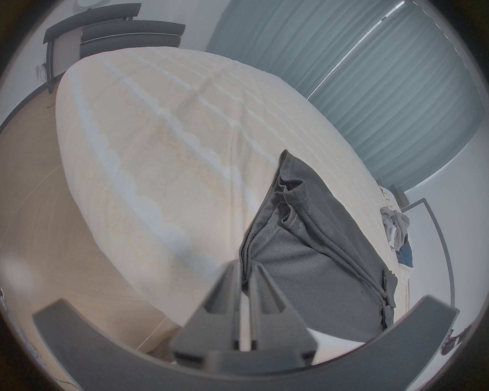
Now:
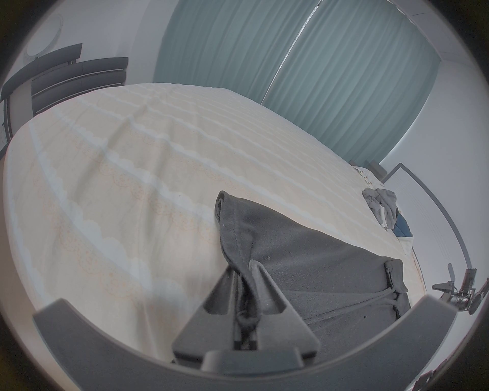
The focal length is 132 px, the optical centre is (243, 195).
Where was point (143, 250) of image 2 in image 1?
[234, 164]
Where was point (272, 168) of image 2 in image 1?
[315, 153]
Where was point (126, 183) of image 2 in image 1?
[219, 122]
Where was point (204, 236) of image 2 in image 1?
[272, 173]
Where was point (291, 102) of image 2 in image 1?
[336, 106]
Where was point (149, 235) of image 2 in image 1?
[239, 158]
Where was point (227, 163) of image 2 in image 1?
[285, 137]
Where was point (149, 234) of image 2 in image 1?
[239, 157]
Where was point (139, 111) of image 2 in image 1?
[216, 76]
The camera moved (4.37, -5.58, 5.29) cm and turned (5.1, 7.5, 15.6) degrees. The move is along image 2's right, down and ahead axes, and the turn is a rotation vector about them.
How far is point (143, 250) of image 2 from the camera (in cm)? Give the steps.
Match in image 1: (234, 164)
Lens distortion: too large to triangulate
Depth ≈ 8.2 cm
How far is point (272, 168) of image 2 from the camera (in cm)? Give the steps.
Match in image 1: (315, 153)
Lens distortion: too large to triangulate
Depth ≈ 25.3 cm
